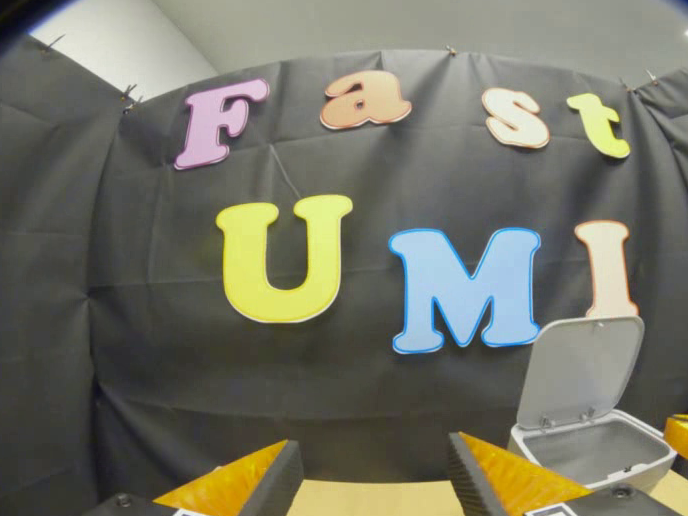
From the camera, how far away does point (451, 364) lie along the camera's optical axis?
28.84 inches

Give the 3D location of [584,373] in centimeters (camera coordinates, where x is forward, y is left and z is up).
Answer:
(37.9, -39.0, -19.9)

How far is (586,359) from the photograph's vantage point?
38.0 centimetres

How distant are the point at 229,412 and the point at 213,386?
0.307ft

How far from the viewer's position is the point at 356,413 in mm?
726

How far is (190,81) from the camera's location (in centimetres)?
121.8

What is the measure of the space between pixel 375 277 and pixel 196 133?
2.634ft

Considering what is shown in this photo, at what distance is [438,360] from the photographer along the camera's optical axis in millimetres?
737

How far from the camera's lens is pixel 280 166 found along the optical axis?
87.1cm

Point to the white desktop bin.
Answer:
(635, 474)

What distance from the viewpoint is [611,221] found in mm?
736

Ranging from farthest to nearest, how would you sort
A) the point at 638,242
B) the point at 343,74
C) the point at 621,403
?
1. the point at 343,74
2. the point at 638,242
3. the point at 621,403

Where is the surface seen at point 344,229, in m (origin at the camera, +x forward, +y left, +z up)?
(0.820, -0.001, 0.084)

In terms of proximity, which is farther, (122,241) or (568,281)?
(122,241)

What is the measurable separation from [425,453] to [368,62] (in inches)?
55.66

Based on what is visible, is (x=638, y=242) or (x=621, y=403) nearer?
(x=621, y=403)

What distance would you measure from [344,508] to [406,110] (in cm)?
124.7

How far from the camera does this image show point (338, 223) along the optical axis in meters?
0.82
